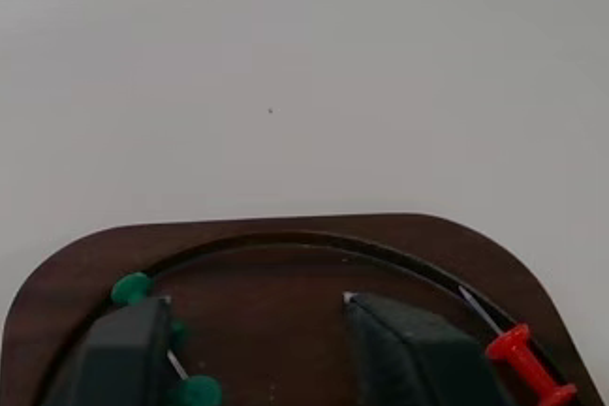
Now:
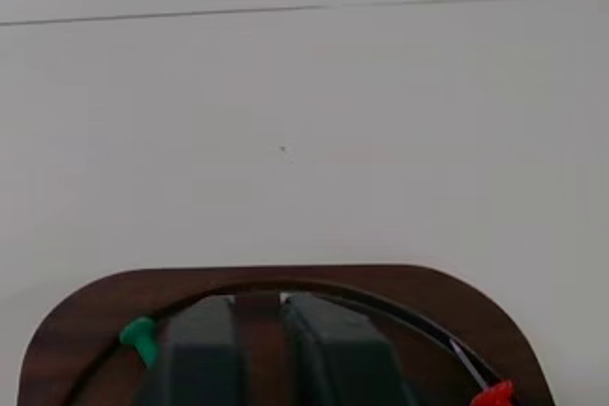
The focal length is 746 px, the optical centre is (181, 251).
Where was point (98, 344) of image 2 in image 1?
[87, 302]
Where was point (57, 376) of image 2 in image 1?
[43, 337]
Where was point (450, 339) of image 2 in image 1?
[459, 286]
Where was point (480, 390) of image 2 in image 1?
[495, 336]
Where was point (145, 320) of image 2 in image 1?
[139, 275]
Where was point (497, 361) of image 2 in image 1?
[512, 307]
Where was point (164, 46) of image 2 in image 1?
[143, 14]
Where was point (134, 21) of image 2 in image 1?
out of view
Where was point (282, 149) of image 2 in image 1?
[271, 111]
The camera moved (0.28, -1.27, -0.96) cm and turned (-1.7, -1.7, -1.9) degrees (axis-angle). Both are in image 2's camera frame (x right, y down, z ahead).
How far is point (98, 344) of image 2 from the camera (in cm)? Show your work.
In image 1: (87, 302)
Lens distortion: small
With the camera's turn undone = (87, 302) rotated by (1.7, 1.7, 1.9) degrees = (108, 277)
Parallax in y = 277 - 344 = -67 px
Pixels from centre = 277 - 251 = 26 px
Depth = (focal length × move down - pixels from centre × move ahead) / parallax = (746 × (-1.27) - 26 × (-0.96)) / (-67) = (-947.42 - (-24.96)) / (-67) = -922.46 / (-67) = 13.8 cm
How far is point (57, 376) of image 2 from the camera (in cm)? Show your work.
In image 1: (43, 337)
Lens distortion: small
With the camera's turn undone = (43, 337) rotated by (1.7, 1.7, 1.9) degrees = (64, 310)
Parallax in y = 310 - 376 = -66 px
Pixels from centre = 310 - 251 = 59 px
Depth = (focal length × move down - pixels from centre × move ahead) / parallax = (746 × (-1.27) - 59 × (-0.96)) / (-66) = (-947.42 - (-56.64)) / (-66) = -890.78 / (-66) = 13.5 cm
